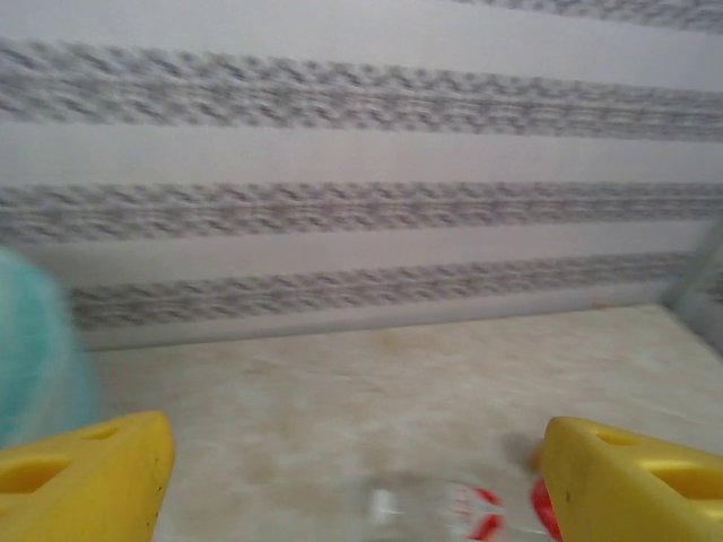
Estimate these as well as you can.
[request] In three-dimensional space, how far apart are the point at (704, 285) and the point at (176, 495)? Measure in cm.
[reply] Straight line: 91.8 cm.
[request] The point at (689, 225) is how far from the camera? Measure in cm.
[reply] About 75.4 cm from the camera.
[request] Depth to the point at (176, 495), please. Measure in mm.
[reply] Roughly 451 mm.
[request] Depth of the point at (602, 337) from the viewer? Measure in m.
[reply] Approximately 0.733 m.
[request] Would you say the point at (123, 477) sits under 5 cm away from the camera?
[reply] No.
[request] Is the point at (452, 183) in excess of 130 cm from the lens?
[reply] No.
